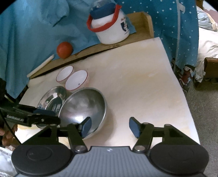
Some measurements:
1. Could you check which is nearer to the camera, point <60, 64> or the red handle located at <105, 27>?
The red handle located at <105, 27>
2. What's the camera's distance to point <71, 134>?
70 millimeters
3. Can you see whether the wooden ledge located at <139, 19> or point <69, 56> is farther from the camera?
Point <69, 56>
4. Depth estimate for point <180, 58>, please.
355 millimeters
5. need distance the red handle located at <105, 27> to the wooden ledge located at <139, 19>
159 millimeters
